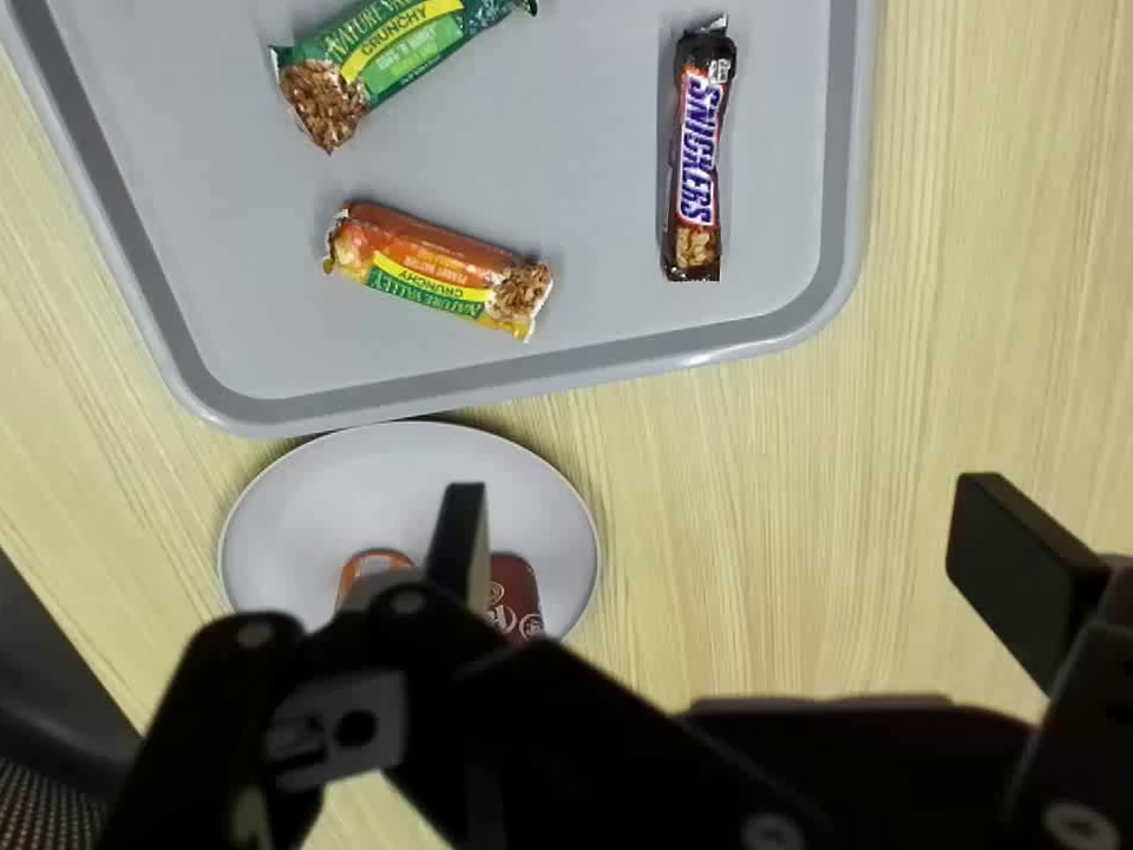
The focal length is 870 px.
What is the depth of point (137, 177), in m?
0.45
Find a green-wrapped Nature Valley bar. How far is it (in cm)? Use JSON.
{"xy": [358, 60], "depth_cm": 40.8}
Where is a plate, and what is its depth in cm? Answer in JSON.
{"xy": [342, 499], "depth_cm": 58.1}
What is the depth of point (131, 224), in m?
0.46
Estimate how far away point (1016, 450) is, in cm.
62.3
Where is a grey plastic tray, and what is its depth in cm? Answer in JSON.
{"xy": [510, 151], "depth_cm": 46.4}
